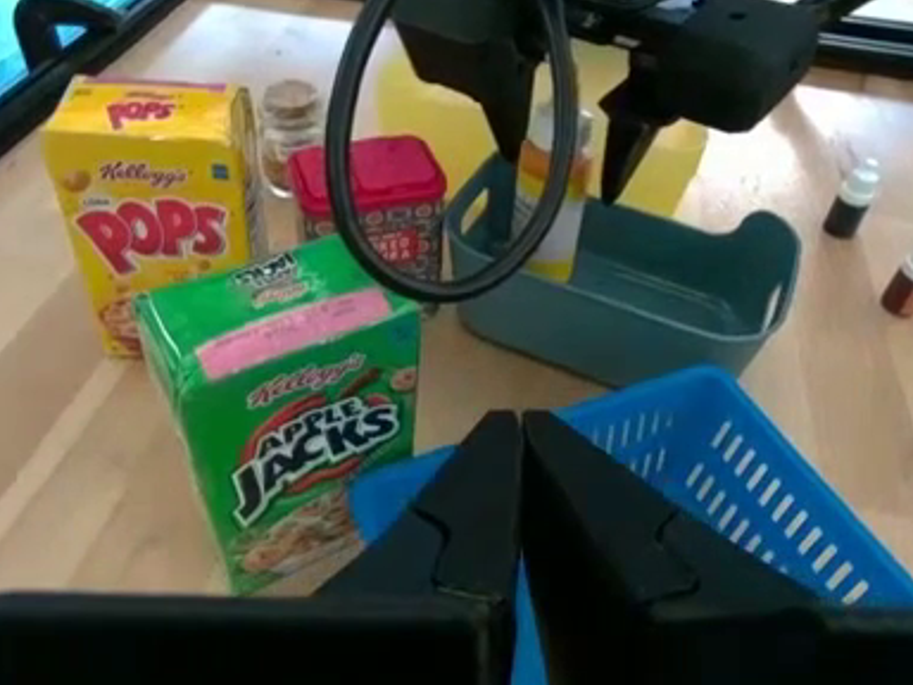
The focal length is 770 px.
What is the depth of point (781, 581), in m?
0.061
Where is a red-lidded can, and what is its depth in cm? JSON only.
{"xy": [395, 170], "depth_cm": 34.2}
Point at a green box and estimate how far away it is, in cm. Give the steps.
Location: (279, 338)
Opposite edges: (189, 446), (418, 359)
Size in the image = √((418 − 189)² + (446 − 359)²) = 245 px
Actual size ≈ 7.1 cm
Distance = focal length × actual size ÷ size in the image = 770 × 7.1 ÷ 245 = 22.3 cm
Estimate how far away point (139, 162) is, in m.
0.288
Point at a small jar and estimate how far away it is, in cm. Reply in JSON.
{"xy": [288, 101], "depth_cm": 42.8}
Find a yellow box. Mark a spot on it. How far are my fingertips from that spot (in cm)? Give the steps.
Where the fingertips would meet: pixel (513, 444), depth ≈ 11.0 cm
Yellow box: pixel (146, 139), depth ≈ 28.1 cm
Forward = object depth − fingertip depth = 28.1 − 11.0 = 17.1 cm
Right of the fingertips ≈ -11.9 cm
Down from the fingertips ≈ -8.2 cm
Total distance = √(forward² + right² + down²) = √(17.1² + (-11.9)² + (-8.2)²) = 22.4 cm
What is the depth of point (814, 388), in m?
0.371
